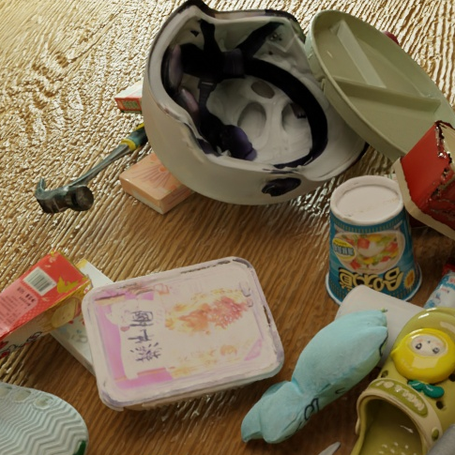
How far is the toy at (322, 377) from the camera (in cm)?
74.3
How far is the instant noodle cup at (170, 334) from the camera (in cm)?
82.6
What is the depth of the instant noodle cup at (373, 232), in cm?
84.6
